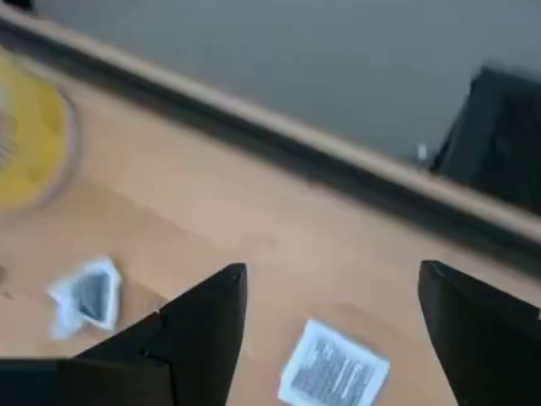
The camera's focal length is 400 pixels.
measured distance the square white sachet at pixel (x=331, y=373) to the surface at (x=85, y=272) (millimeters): 175
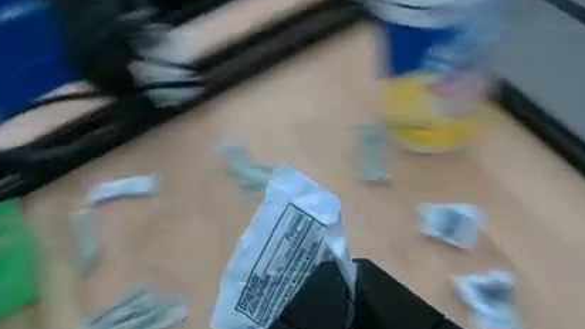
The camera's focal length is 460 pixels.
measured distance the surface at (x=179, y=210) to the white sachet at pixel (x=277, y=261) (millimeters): 421
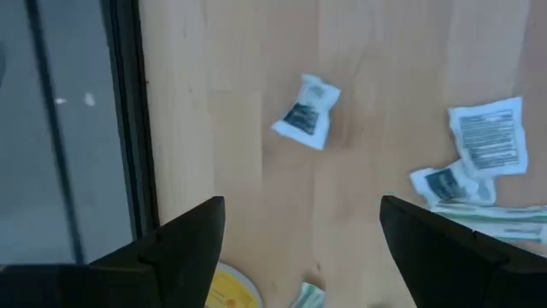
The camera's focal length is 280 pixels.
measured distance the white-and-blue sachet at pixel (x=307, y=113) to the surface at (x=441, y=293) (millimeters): 167
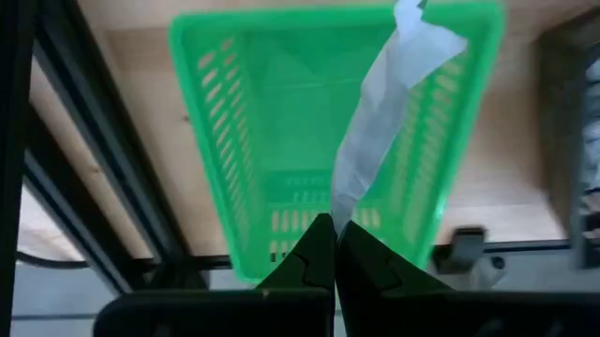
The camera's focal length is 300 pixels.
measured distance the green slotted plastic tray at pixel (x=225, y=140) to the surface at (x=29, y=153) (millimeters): 117
